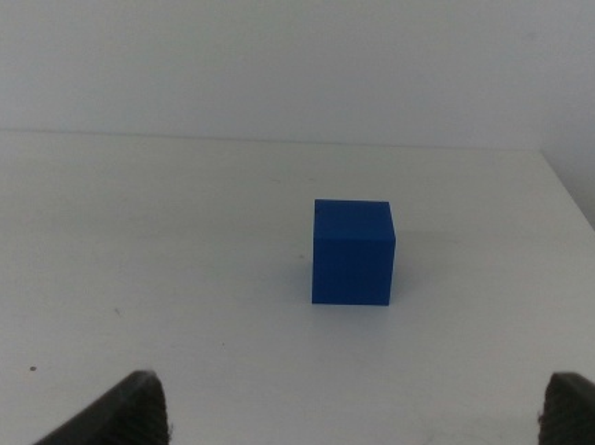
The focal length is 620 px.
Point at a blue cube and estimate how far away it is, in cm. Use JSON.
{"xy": [353, 253], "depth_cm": 38.0}
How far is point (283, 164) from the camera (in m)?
0.601
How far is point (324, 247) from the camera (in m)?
0.379
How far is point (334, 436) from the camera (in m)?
0.309
